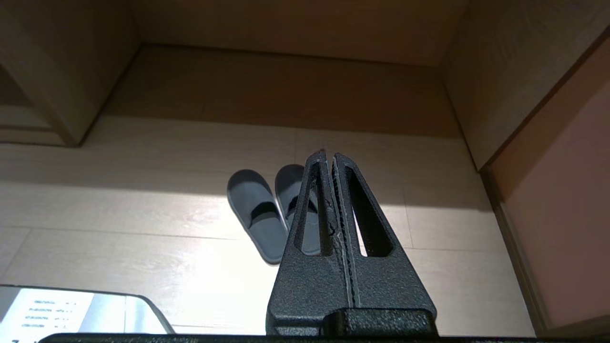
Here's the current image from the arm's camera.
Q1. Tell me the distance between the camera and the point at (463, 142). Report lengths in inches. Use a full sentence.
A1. The point at (463, 142) sits 39.8 inches from the camera.

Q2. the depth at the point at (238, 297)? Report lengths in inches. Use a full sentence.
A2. The camera is separated from the point at (238, 297) by 26.6 inches.

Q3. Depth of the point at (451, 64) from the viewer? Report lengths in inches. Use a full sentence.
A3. The camera sees the point at (451, 64) at a depth of 44.5 inches.

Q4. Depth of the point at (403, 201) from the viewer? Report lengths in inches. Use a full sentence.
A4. From the viewpoint of this photo, the point at (403, 201) is 33.7 inches away.

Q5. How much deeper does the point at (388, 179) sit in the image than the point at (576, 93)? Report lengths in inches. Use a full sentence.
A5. The front-to-back separation from the point at (576, 93) back to the point at (388, 179) is 10.4 inches.

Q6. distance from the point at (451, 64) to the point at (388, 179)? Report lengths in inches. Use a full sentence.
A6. The vector from the point at (451, 64) to the point at (388, 179) has a length of 22.2 inches.

